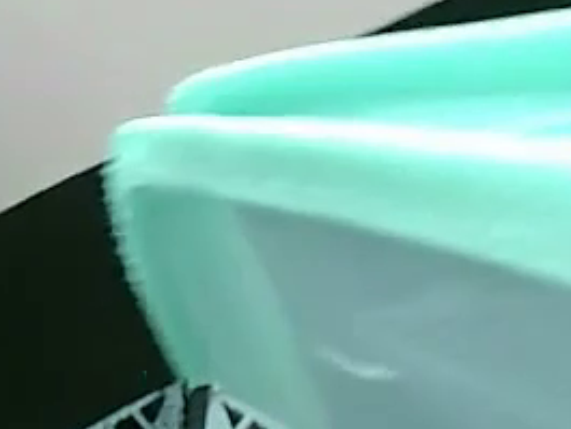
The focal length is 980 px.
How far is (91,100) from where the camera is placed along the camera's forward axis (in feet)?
1.519

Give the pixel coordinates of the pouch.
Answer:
(565, 397)

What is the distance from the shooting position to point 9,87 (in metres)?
0.449

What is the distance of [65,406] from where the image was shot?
0.339m

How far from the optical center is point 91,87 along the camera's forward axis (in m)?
0.461

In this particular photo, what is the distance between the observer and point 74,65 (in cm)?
45.5
